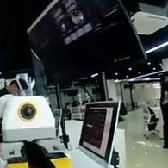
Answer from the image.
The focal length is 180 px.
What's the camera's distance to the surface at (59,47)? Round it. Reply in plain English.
The camera sees the surface at (59,47) at a depth of 0.79 m.
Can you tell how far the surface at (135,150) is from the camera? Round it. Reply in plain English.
By my estimate, the surface at (135,150) is 3.42 m from the camera.
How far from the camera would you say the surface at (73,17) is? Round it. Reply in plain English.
The distance between the lens and the surface at (73,17) is 0.66 m.
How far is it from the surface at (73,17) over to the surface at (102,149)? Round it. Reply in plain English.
The straight-line distance between the surface at (73,17) and the surface at (102,149) is 0.51 m.
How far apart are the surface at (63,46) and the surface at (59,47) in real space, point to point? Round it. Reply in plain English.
The segment joining the surface at (63,46) and the surface at (59,47) has a length of 0.03 m.
